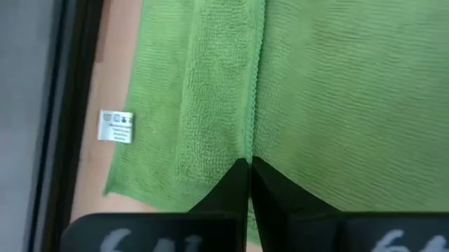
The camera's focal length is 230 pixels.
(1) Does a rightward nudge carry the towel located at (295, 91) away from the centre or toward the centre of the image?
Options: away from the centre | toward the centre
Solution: away from the centre
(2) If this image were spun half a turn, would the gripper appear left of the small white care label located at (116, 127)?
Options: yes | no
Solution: yes
